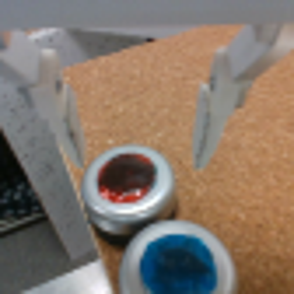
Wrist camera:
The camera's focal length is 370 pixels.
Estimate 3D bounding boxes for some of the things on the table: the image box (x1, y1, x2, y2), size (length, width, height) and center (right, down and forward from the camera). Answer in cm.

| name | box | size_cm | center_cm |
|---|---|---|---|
| silver jar with blue lid | [80, 144, 175, 238] | [6.6, 6.2, 4.5] | [-1.3, 3.6, 27.1] |

